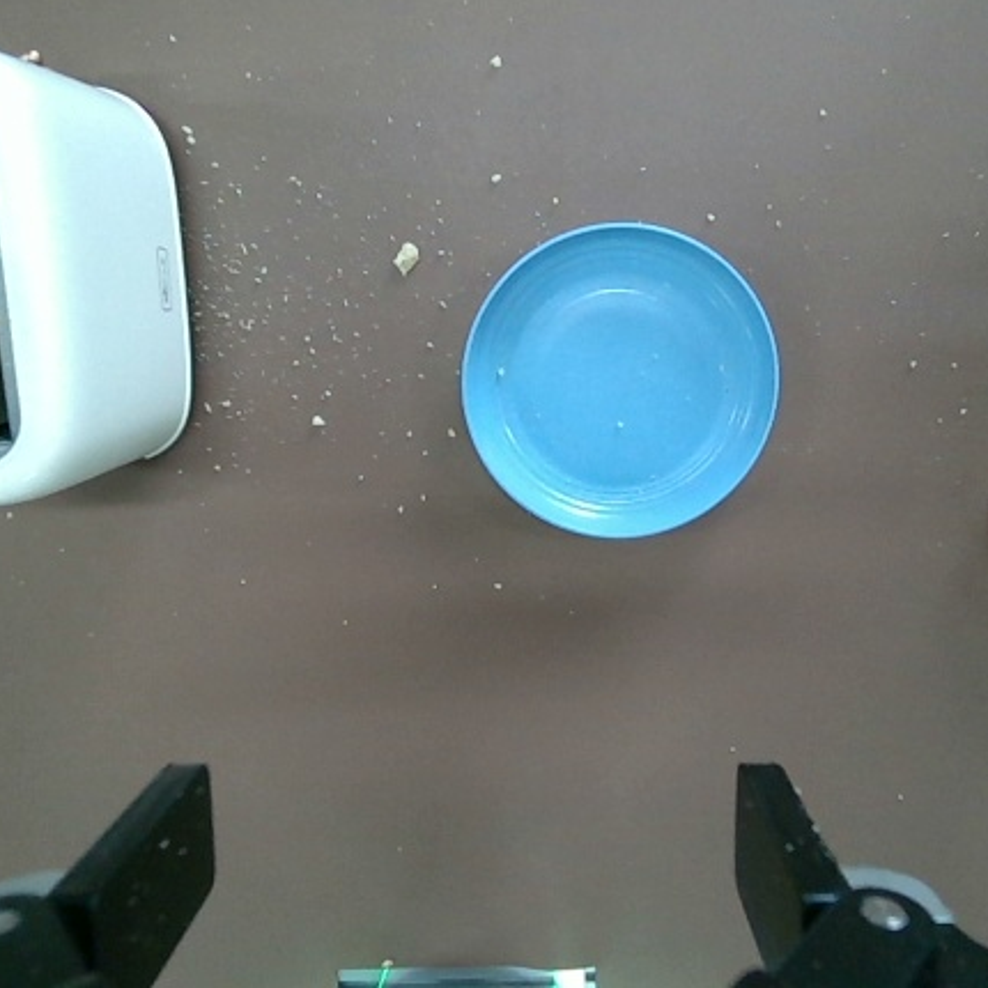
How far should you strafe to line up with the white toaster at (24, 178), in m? left by 0.227 m
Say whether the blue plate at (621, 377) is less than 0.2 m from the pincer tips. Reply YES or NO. NO
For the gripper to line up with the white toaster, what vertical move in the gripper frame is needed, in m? up by 0.165 m
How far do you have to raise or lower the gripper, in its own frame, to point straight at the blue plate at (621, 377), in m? up by 0.070 m
